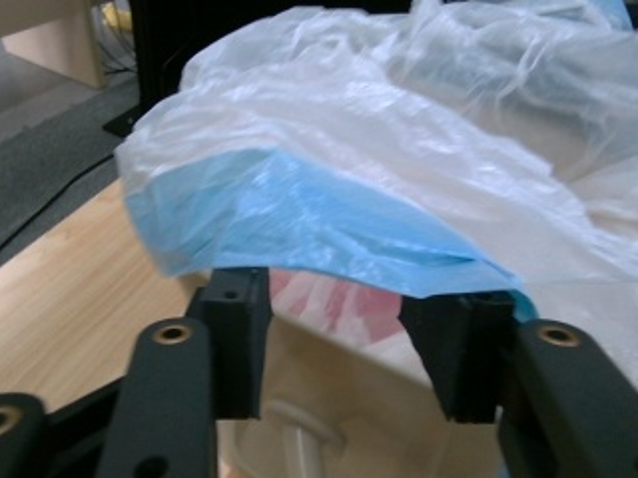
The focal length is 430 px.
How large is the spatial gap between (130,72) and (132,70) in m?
0.01

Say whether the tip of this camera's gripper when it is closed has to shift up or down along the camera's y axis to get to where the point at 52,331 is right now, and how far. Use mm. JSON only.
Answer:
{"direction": "down", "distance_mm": 84}

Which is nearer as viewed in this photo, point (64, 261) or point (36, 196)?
point (64, 261)

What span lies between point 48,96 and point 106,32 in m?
0.45

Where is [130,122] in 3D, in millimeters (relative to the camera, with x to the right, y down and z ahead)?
(-764, -473, 1716)

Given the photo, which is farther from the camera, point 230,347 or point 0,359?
point 0,359

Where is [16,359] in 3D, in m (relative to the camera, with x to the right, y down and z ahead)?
(-0.281, 0.113, 0.387)

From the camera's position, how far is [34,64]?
6.396 feet

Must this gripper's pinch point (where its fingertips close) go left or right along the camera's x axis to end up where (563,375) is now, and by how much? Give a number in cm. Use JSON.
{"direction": "right", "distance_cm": 3.0}

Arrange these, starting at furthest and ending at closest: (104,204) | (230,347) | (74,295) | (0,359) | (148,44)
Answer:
(148,44) > (104,204) > (74,295) > (0,359) > (230,347)

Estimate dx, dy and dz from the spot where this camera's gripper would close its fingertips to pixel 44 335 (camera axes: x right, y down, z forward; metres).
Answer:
(-0.272, 0.087, 0.294)

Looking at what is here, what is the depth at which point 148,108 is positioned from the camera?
5.536 ft

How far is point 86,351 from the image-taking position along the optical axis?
40.4cm

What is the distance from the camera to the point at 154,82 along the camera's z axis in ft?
5.27

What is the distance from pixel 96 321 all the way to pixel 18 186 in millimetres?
1292

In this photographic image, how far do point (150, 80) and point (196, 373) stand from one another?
5.781 ft

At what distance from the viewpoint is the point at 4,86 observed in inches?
70.46

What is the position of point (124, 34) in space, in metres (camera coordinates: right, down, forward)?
(-0.942, -0.990, 2.043)

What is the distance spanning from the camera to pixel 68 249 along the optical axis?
480mm

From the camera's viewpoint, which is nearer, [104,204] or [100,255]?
[100,255]

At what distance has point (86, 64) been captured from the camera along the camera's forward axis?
6.060ft

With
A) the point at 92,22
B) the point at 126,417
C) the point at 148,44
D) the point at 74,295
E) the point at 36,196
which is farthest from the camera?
the point at 92,22

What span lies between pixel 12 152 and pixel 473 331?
186.9 centimetres

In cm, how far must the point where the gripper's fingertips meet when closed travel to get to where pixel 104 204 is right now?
51.0

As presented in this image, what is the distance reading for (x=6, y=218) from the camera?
1.31 metres

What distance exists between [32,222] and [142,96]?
2.124ft

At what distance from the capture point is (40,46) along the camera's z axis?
188.6cm
